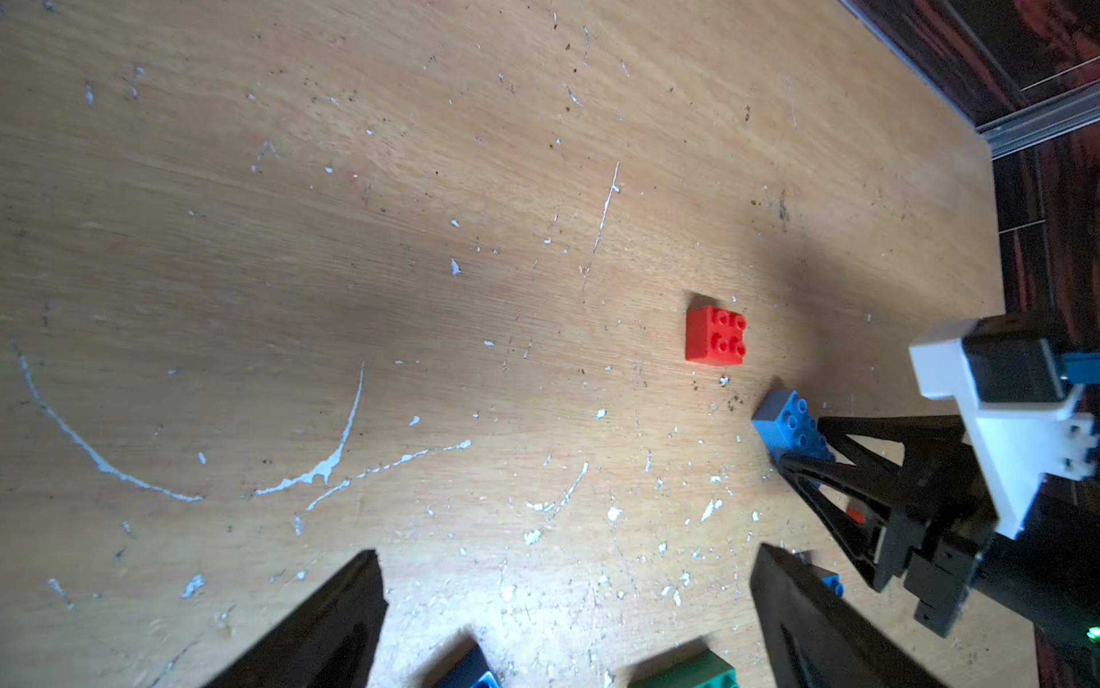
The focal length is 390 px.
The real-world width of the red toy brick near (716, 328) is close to 0.038 meters.
